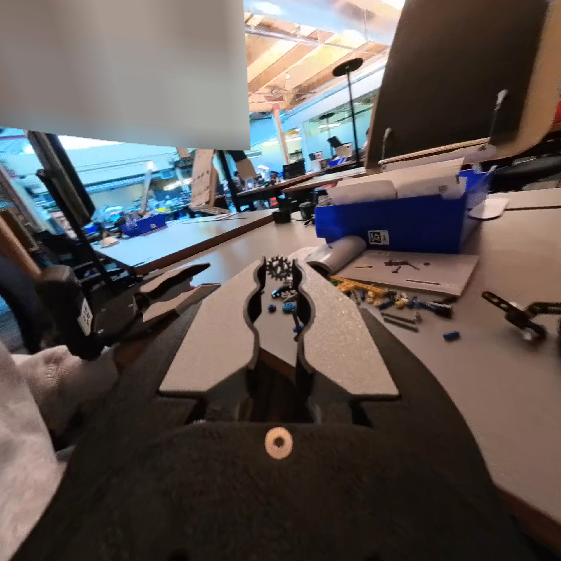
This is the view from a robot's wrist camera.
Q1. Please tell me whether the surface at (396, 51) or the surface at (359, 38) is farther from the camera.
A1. The surface at (359, 38).

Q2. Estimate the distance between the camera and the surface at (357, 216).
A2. 47.5 centimetres.

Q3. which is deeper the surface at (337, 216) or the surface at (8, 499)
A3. The surface at (337, 216).

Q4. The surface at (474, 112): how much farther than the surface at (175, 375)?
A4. 37.7 centimetres.

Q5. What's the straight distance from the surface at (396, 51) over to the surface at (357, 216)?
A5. 45.9 centimetres.

